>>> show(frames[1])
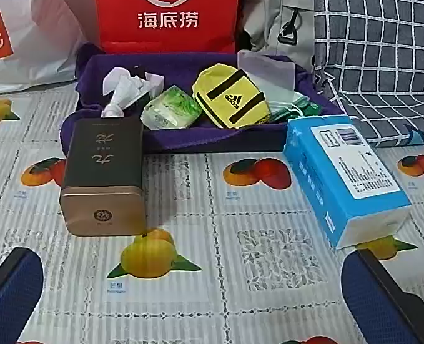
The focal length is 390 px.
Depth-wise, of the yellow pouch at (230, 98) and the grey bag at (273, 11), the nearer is the yellow pouch.
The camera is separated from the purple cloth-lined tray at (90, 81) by 53 centimeters.
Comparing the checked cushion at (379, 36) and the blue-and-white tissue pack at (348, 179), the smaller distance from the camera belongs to the blue-and-white tissue pack.
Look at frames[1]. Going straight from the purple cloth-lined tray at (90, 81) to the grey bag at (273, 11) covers 32 centimeters.
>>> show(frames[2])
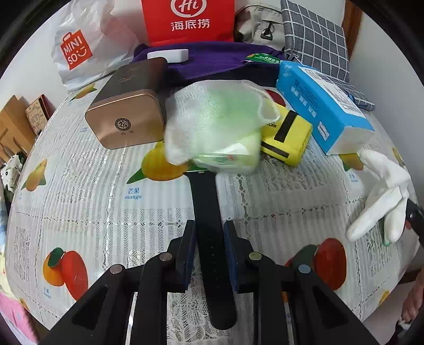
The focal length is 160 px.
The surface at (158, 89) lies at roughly 14 centimeters from the camera.
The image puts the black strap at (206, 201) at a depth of 14 centimeters.
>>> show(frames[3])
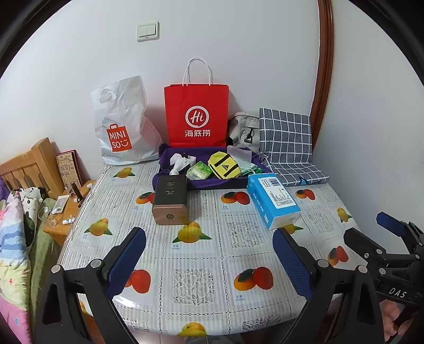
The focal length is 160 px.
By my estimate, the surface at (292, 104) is 66 centimeters from the camera.
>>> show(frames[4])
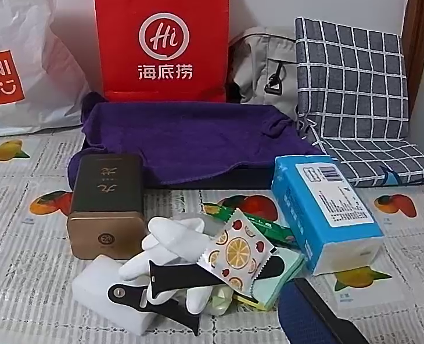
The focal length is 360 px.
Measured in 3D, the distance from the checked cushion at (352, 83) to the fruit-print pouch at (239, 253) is 45 centimeters.
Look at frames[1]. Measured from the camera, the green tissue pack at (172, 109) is 50 centimeters away.
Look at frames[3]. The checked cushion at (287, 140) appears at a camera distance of 58 centimeters.
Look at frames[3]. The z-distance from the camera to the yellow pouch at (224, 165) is 52 centimeters.
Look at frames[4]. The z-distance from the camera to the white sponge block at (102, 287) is 30 centimeters.
